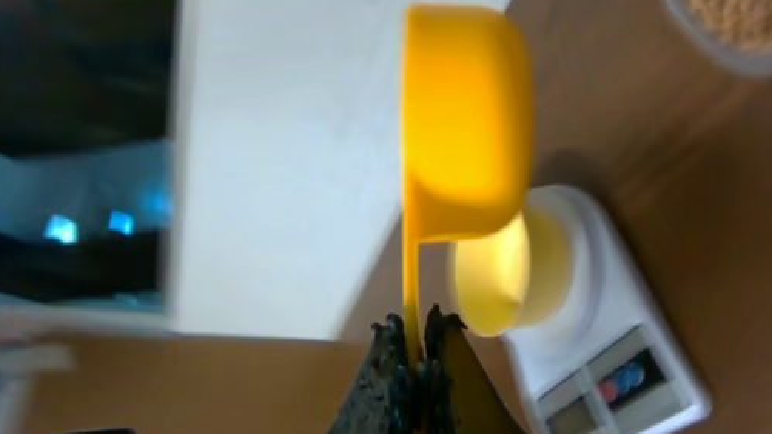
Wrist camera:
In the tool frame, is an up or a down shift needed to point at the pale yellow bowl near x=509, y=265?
down
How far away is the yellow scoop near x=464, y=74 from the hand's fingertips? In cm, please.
5.8
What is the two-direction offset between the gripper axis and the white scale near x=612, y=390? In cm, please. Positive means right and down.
(14.5, 20.4)
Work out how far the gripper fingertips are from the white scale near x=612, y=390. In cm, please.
31.2
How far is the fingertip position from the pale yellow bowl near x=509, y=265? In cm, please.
36.7
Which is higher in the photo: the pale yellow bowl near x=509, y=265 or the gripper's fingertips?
the pale yellow bowl near x=509, y=265
